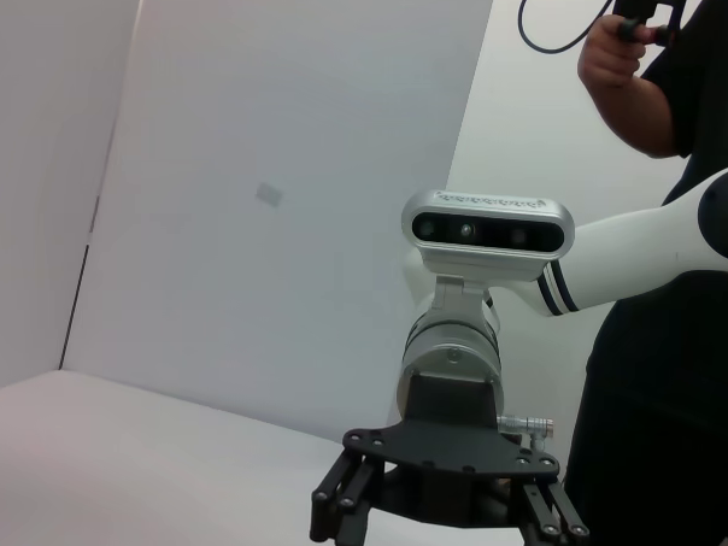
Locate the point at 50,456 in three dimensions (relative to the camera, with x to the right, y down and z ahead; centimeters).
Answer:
(-27.2, 15.9, 64.2)

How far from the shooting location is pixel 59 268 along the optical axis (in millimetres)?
847

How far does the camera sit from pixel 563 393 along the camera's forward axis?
83.91 inches

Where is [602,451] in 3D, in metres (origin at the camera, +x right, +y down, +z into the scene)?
(0.292, 0.219, 0.907)

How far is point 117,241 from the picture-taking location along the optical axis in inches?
35.30

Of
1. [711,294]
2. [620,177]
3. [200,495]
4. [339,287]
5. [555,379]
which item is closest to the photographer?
[200,495]

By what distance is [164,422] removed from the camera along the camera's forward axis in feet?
2.604

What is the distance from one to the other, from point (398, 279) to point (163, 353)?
11.80 inches

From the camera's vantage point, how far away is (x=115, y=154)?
0.895 metres

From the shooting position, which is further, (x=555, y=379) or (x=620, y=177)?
(x=555, y=379)

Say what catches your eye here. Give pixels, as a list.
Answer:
- person (679, 282)

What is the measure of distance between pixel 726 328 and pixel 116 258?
69.3 cm

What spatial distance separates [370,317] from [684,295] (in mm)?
351

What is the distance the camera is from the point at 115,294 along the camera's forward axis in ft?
2.947

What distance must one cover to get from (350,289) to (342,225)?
77mm

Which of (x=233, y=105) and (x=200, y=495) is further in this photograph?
(x=233, y=105)

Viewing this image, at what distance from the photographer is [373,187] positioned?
87.4 cm

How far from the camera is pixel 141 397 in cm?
86.2
